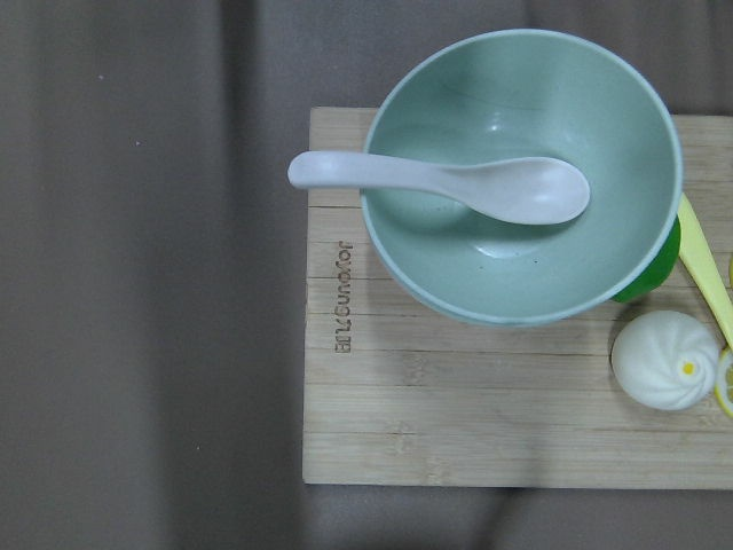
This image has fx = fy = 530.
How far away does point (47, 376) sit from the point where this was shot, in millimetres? It's roughly 348 millimetres from the lens.
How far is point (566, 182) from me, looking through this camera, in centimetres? Around 26.2 centimetres.
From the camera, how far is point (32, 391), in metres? That's 0.349 metres.
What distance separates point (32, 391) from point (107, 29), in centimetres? ~24.4 centimetres
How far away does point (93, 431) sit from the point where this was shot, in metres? Somewhere near 0.348 metres.
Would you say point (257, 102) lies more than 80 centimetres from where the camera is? No
